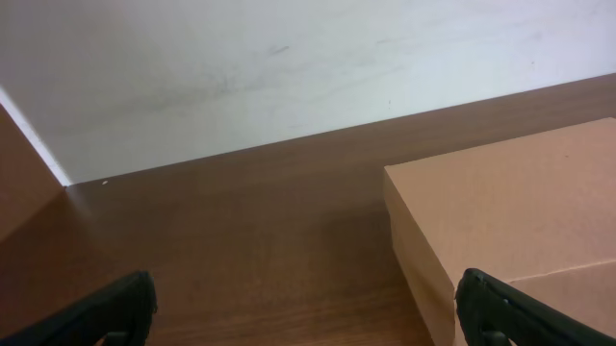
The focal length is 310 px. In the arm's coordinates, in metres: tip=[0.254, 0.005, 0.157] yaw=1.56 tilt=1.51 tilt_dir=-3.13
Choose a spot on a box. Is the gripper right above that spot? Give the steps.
Box: at (472, 201)
Spot straight below the gripper: below the image
Gap right in the image ≈ 0.103 m
Gap up in the image ≈ 0.118 m
Image right, in the arm's axes = (cos(yaw), sin(yaw)) = (cos(1.56), sin(1.56)) = (0.011, 1.000)
Image up, in the arm's axes = (-sin(yaw), cos(yaw)) = (-1.000, 0.011)
Move = gap right × image right + gap up × image up = 0.103 × (0.011, 1.000) + 0.118 × (-1.000, 0.011) = (-0.117, 0.104) m
New position = tip + move = (0.254, 0.005) + (-0.117, 0.104) = (0.137, 0.109) m
Length of the move = √((-0.117)² + 0.104²) = 0.157 m
Lined up (within 0.02 m)? 0.157 ≥ 0.02, so no
